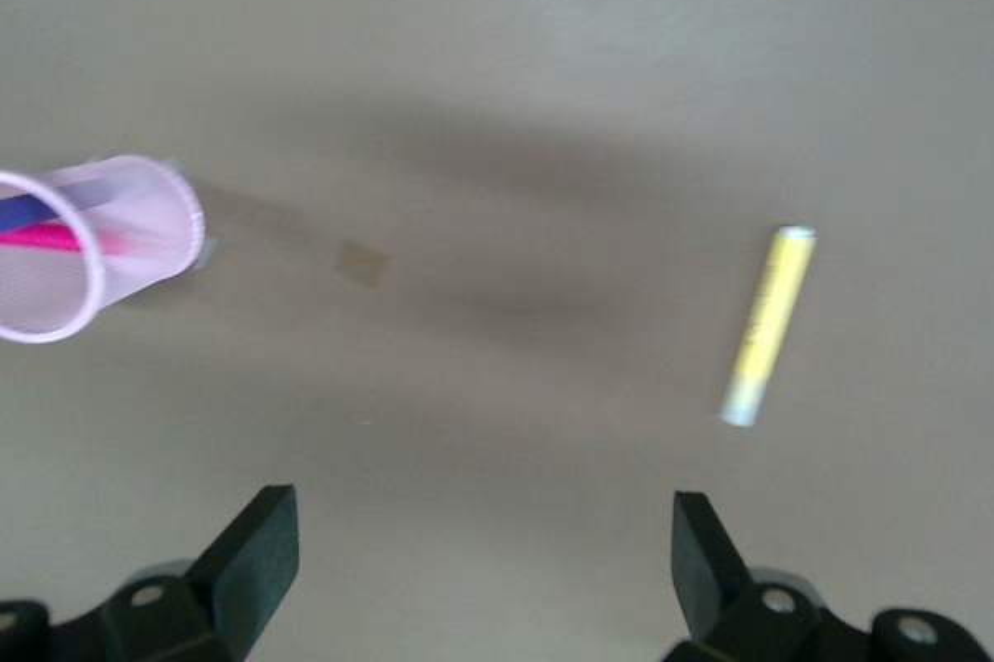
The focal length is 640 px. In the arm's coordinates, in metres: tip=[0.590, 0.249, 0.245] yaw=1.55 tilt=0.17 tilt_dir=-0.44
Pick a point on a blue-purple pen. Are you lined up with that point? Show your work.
Blue-purple pen: pixel (33, 212)
Where the gripper would land: (539, 255)
Offset right in the image ≈ -0.254 m
Offset up in the image ≈ 0.044 m
Image right, in the arm's axes = (cos(yaw), sin(yaw)) = (cos(1.55), sin(1.55)) = (0.021, 1.000)
Image up, in the arm's axes = (-sin(yaw), cos(yaw)) = (-1.000, 0.021)
Move = offset right · image right + offset up · image up = -0.254 · (0.021, 1.000) + 0.044 · (-1.000, 0.021) = (-0.049, -0.253) m
Goal = tip + move = (0.590, 0.249) + (-0.049, -0.253) = (0.541, -0.004) m
Length of the move = √((-0.049)² + (-0.253)²) = 0.258 m
Lined up (within 0.02 m)? 0.258 ≥ 0.02, so no
